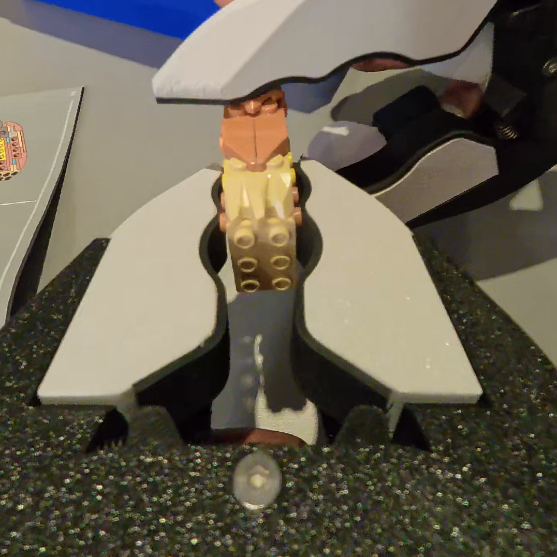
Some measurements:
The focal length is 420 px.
The surface at [397, 205] sits deeper in the scene than the surface at [52, 323], by 67 mm.
The estimated depth of the surface at [34, 158] from the camera is 231 mm.
Weighing the surface at [496, 381] against the surface at [240, 376] for camera distance, the nearer is the surface at [496, 381].
Measured in 3D, the distance from the surface at [502, 104] to the surface at [34, 158] is 240 mm.
For the surface at [99, 6] versus the surface at [502, 104], the deeper object is the surface at [99, 6].
